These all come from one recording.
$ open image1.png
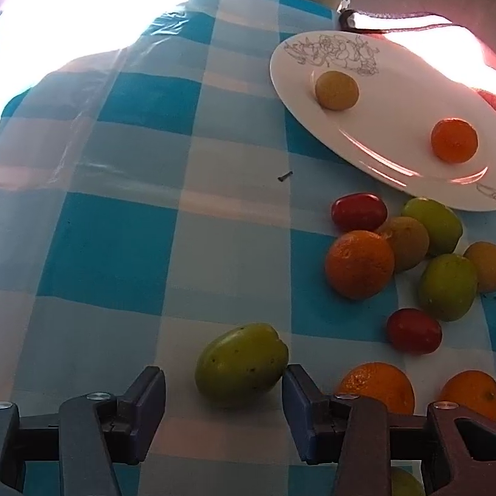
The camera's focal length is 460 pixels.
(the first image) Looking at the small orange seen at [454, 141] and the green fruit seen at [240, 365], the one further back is the small orange.
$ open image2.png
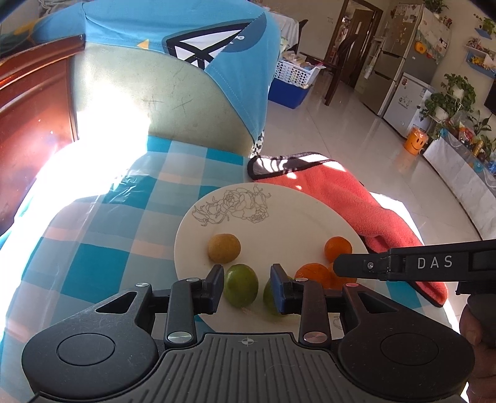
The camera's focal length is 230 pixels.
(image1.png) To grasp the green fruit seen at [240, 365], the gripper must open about 36 millimeters.
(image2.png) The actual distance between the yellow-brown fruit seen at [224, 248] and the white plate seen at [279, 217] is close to 96 millimeters.
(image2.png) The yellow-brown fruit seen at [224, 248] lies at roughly 195 millimeters from the camera.
